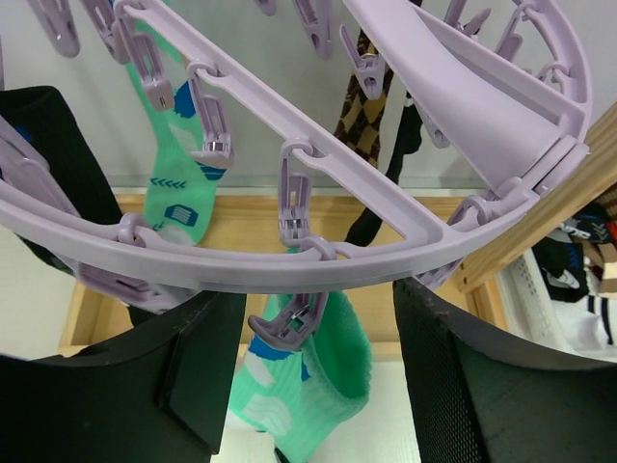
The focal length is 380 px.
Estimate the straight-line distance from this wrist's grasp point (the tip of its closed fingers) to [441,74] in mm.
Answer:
104

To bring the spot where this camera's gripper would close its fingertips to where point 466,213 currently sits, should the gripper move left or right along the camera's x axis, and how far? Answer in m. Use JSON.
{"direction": "right", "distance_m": 0.060}

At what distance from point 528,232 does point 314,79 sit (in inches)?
12.72

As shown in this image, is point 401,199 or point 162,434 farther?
point 401,199

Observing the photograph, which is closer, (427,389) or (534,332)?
(427,389)

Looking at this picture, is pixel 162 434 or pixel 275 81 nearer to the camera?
pixel 162 434

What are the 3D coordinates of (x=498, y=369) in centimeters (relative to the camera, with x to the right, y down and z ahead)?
(3.0, 2.2, 6.1)

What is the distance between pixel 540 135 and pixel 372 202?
0.08 meters

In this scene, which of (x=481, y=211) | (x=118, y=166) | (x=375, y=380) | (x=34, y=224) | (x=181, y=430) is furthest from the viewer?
(x=118, y=166)

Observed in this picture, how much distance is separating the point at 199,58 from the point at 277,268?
88 mm

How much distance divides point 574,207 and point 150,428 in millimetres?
391

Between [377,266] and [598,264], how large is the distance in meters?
0.59

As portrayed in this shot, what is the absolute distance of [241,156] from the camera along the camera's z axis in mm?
610

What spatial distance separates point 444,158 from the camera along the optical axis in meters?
0.64

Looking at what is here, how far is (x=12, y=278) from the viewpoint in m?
0.54

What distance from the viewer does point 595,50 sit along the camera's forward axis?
1.537 ft

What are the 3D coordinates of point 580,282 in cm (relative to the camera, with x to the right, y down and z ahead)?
(37.4, 7.0, 52.1)

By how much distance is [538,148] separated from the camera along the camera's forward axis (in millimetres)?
154

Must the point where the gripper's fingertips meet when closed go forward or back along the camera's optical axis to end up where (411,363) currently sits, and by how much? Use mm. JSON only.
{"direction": "back", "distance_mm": 30}

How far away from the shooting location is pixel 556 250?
1.710 feet

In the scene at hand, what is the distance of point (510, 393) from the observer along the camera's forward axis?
57mm

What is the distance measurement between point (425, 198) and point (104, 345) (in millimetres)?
558

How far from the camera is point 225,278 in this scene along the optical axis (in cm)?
11.3

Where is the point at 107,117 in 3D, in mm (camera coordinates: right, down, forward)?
(-293, -163, 531)

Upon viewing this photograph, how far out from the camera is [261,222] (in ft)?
1.97

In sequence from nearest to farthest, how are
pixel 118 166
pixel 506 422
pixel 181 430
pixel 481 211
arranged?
1. pixel 506 422
2. pixel 181 430
3. pixel 481 211
4. pixel 118 166

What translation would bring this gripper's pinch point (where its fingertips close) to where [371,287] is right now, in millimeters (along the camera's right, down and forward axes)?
(85, 63, 408)
